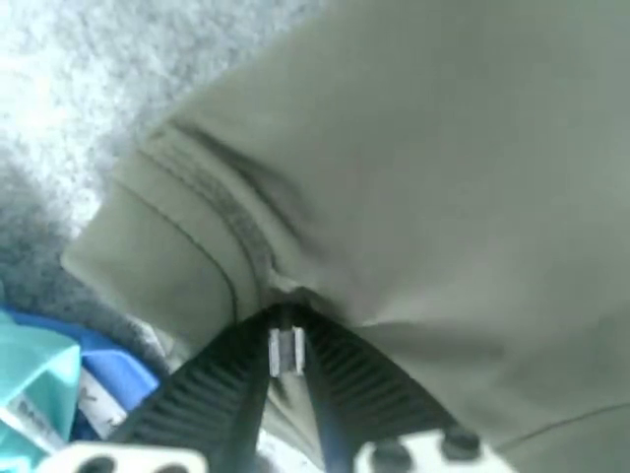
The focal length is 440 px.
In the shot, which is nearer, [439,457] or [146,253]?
[439,457]

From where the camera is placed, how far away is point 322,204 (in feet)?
0.350

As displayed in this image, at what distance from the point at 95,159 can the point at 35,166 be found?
0.014 metres

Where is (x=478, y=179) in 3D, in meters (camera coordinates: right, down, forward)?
(0.039, -0.013, 0.105)

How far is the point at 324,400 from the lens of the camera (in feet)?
0.307

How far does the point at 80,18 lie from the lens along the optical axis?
0.288 ft

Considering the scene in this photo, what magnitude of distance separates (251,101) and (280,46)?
0.49 inches

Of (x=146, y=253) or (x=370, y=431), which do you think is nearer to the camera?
(x=370, y=431)

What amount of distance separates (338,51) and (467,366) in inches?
3.66

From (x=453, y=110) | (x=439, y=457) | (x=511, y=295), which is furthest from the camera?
(x=511, y=295)

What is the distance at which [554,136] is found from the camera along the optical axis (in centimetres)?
10.0

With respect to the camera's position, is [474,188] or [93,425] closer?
[474,188]

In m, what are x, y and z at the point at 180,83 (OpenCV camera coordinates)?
(-0.028, -0.032, 0.094)

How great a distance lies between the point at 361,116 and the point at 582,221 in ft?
0.200

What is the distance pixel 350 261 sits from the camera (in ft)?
0.373

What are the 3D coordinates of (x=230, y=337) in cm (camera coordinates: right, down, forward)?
(-2.0, 2.5, 11.0)

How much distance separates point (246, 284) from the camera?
0.374 ft

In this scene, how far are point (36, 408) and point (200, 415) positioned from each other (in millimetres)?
44

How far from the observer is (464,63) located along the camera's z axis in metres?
0.093

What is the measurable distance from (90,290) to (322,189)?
66 millimetres

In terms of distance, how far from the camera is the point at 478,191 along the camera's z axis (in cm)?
10.6

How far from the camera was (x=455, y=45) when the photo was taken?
91mm

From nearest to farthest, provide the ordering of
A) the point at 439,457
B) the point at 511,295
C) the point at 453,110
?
the point at 439,457 → the point at 453,110 → the point at 511,295
